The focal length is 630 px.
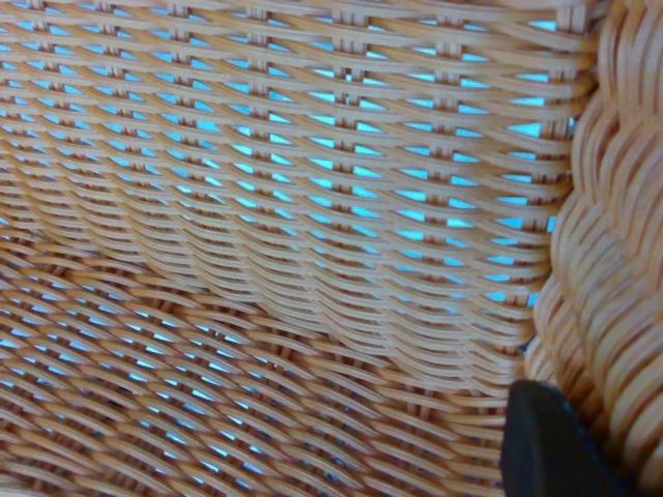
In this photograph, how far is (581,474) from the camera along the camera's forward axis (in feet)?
0.298

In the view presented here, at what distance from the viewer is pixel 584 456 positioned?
0.313 ft

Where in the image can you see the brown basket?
(260, 207)

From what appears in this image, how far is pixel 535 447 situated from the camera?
0.323 ft
